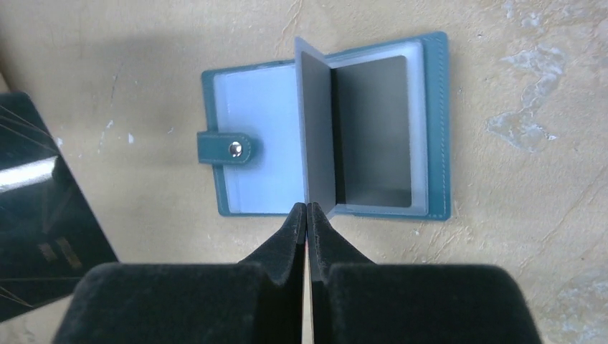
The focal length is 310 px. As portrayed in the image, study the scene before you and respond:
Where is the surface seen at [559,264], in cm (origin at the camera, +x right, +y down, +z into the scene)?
(15.1, 5.3, 18.6)

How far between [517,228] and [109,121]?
0.300 m

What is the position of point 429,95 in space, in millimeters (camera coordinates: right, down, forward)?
(66, -45, 171)

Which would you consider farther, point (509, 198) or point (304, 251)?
point (509, 198)

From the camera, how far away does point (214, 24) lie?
0.698 ft

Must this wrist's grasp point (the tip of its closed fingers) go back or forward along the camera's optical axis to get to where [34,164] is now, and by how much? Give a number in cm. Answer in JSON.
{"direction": "back", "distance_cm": 3.2}

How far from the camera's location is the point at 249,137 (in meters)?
0.206

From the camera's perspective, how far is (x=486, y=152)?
186 millimetres

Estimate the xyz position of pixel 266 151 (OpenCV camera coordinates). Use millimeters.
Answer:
(-30, -18, 213)

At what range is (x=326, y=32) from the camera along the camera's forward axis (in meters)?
0.197

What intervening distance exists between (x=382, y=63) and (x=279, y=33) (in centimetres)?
7.5

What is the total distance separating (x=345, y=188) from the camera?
197 mm

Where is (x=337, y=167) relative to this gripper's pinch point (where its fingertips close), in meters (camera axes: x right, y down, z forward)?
(0.019, -0.021, 0.046)

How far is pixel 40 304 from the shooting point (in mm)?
132

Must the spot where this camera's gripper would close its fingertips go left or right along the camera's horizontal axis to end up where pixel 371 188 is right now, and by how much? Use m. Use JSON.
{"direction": "right", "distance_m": 0.039}

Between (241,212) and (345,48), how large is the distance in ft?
0.435

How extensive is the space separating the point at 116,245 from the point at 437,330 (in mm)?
292

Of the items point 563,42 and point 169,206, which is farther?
point 169,206

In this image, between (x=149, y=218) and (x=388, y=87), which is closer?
(x=388, y=87)

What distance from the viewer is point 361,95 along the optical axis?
0.183 metres

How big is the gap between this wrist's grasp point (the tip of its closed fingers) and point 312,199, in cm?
0.7

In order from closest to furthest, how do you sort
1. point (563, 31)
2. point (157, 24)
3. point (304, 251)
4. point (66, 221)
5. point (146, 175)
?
point (304, 251) → point (66, 221) → point (563, 31) → point (157, 24) → point (146, 175)

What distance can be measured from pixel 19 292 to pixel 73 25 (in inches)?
8.22

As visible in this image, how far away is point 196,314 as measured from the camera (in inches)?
1.22

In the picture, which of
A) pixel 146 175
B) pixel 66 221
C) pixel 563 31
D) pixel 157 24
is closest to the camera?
pixel 66 221

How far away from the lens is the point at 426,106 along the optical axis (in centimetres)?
17.2

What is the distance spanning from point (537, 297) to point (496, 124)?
0.111 metres
